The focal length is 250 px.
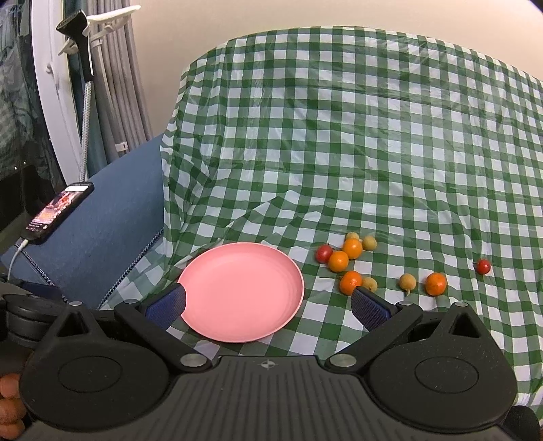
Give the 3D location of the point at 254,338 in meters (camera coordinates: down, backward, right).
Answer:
(0.143, -0.305, -0.019)

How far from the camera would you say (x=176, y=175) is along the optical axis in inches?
20.09

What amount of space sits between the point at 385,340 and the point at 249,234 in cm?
45.2

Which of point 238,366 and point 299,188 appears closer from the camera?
point 238,366

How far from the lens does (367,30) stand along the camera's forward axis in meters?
0.496

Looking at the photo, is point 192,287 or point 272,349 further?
point 192,287

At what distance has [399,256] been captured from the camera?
17.01 inches

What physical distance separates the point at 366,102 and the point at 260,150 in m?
0.304

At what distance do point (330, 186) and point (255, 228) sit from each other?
0.692 ft

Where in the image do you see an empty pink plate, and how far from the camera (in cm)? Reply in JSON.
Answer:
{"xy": [241, 290], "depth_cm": 39.8}

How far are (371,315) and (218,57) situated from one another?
0.757 m

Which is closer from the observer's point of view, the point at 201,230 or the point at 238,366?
the point at 238,366

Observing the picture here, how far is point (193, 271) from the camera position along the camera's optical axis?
16.18 inches

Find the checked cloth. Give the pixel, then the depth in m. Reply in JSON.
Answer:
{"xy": [373, 135], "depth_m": 0.563}

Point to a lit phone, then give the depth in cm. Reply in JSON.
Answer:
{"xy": [56, 211], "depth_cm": 30.7}

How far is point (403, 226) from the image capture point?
0.492 metres

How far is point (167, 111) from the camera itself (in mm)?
946

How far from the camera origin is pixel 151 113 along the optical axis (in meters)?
0.969

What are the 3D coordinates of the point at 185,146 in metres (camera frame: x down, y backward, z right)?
(-0.193, -0.560, -0.198)

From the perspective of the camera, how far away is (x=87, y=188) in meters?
0.363
